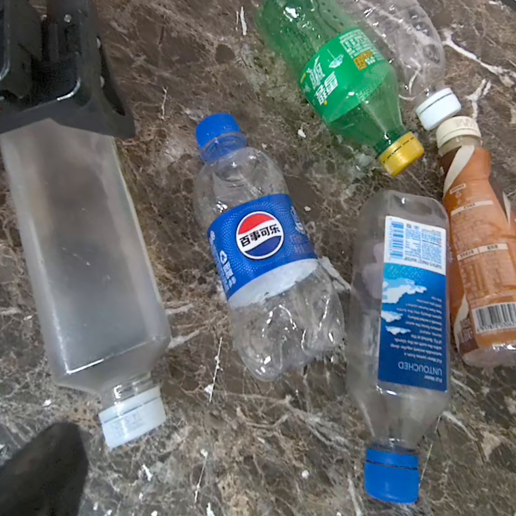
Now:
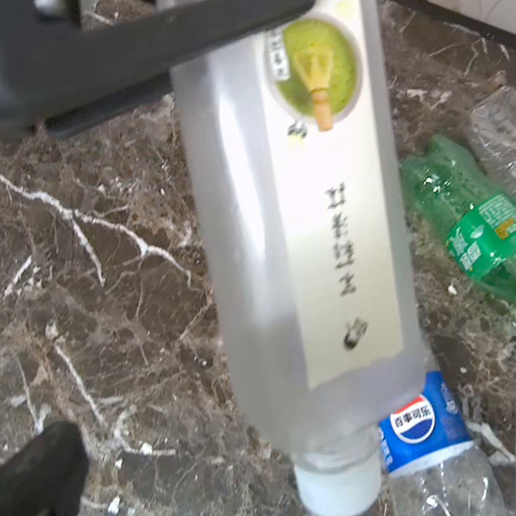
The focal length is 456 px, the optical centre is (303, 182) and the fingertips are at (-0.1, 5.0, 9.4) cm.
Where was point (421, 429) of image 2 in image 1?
[268, 246]
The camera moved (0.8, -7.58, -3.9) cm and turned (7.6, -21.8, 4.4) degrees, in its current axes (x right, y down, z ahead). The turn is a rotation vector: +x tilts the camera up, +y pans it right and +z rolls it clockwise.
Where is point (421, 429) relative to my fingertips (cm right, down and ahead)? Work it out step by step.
In image 1: (268, 246)
Lens distortion: small, but non-square pixels can throw off triangulation
Depth by eye ≈ 27.5 cm
Right of the camera ≈ 7.1 cm
Down from the camera ≈ 13.9 cm
From the fingertips = (right, down, depth) - fingertips = (7.1, 13.9, 27.5) - (-0.1, 5.0, 9.4) = (7.2, 8.9, 18.1) cm
Is that point where the fingertips would close? no
